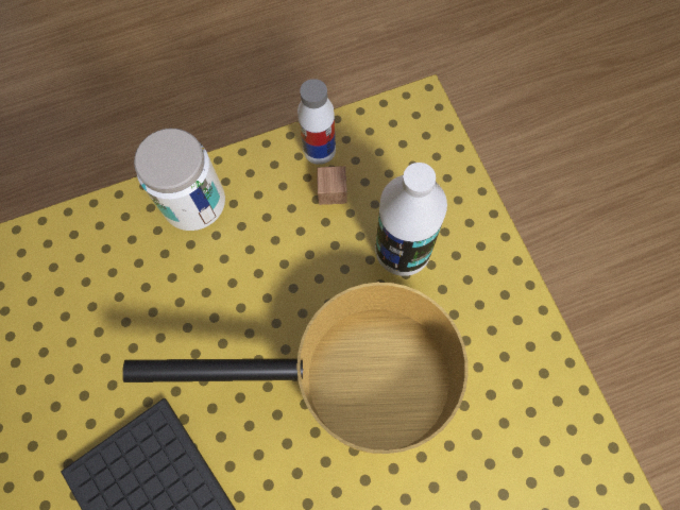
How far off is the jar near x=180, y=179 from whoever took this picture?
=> 660 millimeters.
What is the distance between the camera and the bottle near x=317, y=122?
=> 705 millimeters.
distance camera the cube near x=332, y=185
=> 746 millimeters.
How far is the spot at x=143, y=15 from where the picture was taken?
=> 2029 millimeters.
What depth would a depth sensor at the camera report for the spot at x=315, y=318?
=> 630 millimeters.
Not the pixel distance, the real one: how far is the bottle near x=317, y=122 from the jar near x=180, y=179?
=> 167 millimeters.
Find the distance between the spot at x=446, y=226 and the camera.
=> 763 millimeters.
